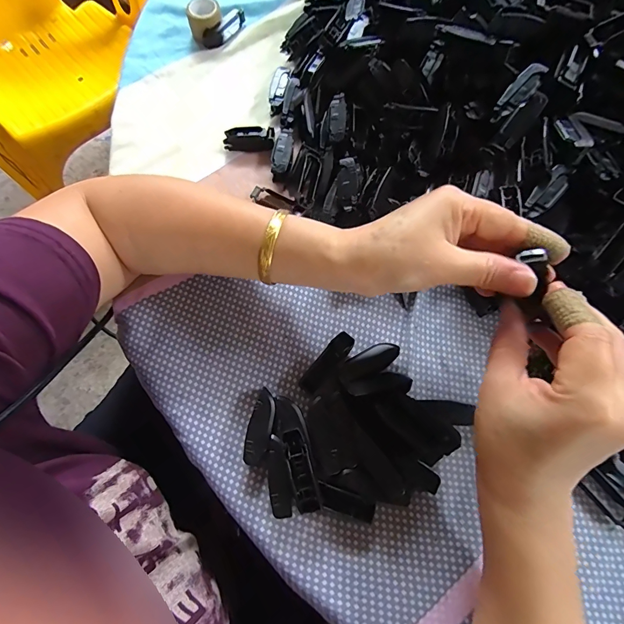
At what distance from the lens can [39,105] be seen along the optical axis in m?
0.961

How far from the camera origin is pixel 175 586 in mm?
263

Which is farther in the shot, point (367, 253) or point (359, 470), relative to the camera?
point (359, 470)

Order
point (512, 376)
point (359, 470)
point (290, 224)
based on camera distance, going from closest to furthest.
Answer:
point (512, 376), point (290, 224), point (359, 470)

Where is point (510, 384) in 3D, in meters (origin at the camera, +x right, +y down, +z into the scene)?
(0.108, 0.039, 0.201)

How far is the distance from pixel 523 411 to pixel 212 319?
22.8cm

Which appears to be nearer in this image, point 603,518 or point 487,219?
point 487,219

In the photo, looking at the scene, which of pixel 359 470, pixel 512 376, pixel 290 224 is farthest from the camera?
pixel 359 470

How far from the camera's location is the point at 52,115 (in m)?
0.961

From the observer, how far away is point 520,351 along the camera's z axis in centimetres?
21.2

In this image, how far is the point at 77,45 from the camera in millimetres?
993

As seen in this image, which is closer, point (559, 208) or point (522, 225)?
point (522, 225)

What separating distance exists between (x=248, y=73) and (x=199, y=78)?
0.171 ft

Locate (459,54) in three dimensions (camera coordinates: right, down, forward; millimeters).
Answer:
(124, -217, 307)

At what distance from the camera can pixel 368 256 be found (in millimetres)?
210

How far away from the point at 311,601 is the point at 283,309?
214 millimetres

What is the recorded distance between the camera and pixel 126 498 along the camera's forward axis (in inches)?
9.82

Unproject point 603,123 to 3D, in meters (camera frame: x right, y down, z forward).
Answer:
(0.228, -0.148, 0.289)

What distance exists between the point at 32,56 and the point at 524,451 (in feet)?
4.754

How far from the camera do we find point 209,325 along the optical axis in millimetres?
301

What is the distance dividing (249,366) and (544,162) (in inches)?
10.77

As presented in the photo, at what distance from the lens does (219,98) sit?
36.4 centimetres

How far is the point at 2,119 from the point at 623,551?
4.591 ft
